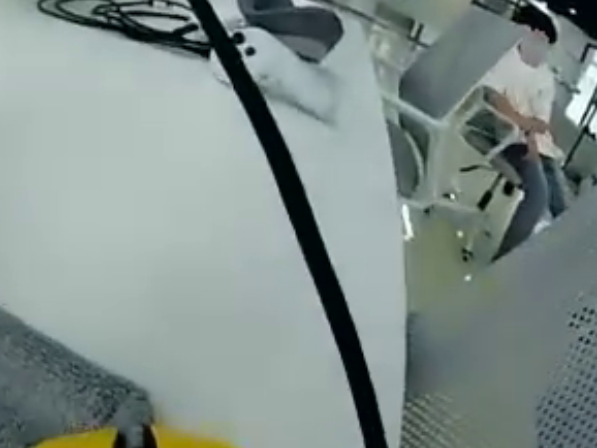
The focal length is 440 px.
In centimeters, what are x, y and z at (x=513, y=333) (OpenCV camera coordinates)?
(10.9, 5.0, 19.2)

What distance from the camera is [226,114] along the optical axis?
0.344 metres

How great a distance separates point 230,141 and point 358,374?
19.0 centimetres

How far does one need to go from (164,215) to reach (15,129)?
0.368 feet

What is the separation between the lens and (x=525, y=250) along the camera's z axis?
21.5cm

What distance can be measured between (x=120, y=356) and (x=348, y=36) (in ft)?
3.245

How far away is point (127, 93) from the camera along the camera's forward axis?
309mm

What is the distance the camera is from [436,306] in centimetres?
23.9

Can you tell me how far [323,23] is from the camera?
1.698 feet

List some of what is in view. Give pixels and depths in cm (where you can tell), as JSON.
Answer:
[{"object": "white table", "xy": [106, 162], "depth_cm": 22.9}, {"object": "white handheld controller", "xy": [288, 69], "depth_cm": 40.2}, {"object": "black cable", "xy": [308, 242]}]

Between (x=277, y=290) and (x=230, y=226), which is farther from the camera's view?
(x=230, y=226)

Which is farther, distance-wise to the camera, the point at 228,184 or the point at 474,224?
the point at 474,224

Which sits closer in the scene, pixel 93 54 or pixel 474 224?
pixel 93 54

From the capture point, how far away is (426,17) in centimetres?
559.6

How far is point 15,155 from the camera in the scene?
0.656 ft

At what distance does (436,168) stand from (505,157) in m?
1.137

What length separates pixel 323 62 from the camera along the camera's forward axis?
0.629 meters

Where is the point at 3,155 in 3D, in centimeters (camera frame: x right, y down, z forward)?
(-15.6, -3.9, 19.5)
